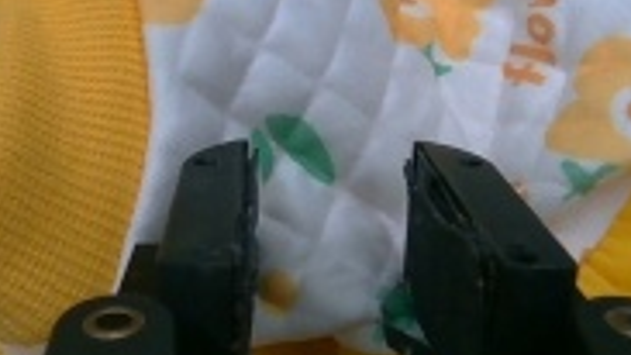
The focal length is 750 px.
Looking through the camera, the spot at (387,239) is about 94 mm away.
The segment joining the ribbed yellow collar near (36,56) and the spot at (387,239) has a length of 47 mm.
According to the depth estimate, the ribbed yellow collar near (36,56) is 83 mm from the camera.
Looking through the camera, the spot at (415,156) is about 93 mm away.
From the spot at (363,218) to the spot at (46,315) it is 39 mm.
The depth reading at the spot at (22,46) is 83 mm.
